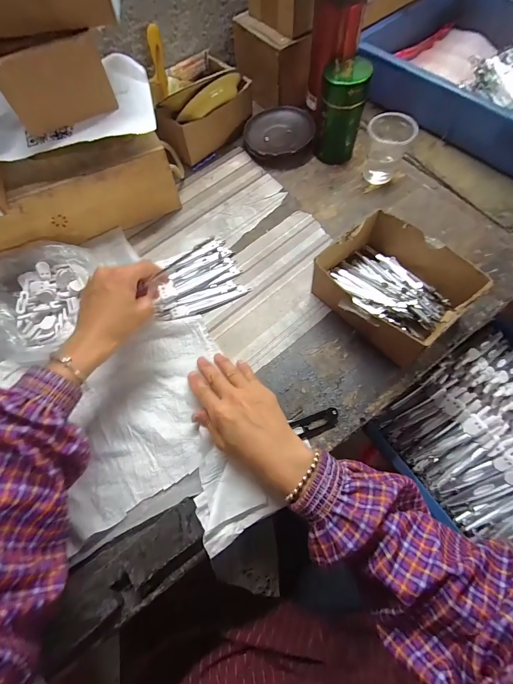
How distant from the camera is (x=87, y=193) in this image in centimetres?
42.3

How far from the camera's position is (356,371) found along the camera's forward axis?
0.39 meters

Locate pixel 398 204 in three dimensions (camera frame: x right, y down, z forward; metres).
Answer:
(0.221, -0.214, 0.490)

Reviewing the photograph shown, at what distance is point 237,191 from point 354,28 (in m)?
0.26

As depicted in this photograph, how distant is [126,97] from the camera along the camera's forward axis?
394mm

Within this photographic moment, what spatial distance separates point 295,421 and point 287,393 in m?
0.04

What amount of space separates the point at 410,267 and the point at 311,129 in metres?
0.30

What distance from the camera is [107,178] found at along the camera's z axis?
419 millimetres

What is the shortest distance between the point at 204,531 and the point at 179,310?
0.862 ft

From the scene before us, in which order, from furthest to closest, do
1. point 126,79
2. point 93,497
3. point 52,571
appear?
point 126,79, point 93,497, point 52,571

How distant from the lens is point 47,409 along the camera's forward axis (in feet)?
0.88

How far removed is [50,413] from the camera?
26.9 cm

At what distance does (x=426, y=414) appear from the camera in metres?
0.44

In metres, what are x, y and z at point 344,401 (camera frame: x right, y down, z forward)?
(0.104, 0.071, 0.373)

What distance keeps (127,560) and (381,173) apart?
24.09 inches

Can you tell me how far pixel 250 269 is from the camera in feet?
1.49

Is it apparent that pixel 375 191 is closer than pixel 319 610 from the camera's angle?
No

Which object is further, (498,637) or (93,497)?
(93,497)

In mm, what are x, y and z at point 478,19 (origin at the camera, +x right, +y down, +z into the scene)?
(406, -590, 575)

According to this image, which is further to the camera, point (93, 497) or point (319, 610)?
point (319, 610)

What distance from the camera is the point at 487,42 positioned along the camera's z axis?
22.62 inches

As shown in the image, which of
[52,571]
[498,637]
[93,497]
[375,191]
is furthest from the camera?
[375,191]
